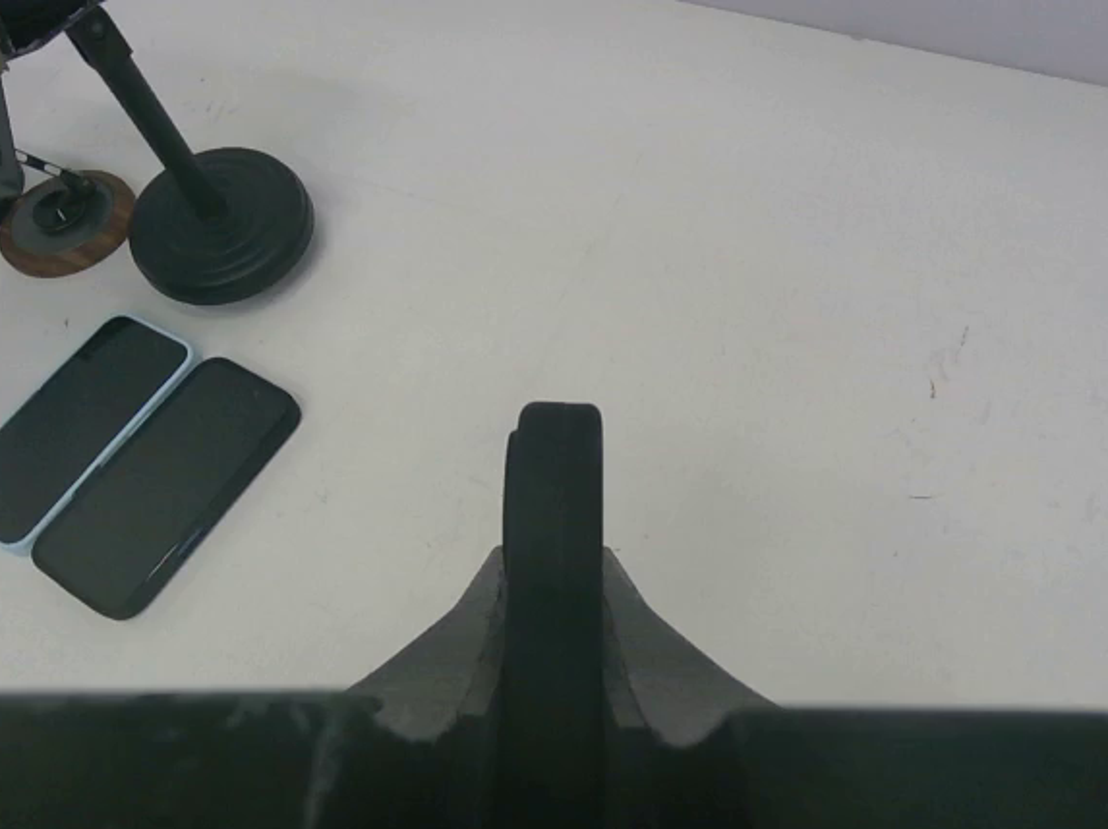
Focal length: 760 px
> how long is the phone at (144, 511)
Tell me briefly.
Roughly 14.9 cm.
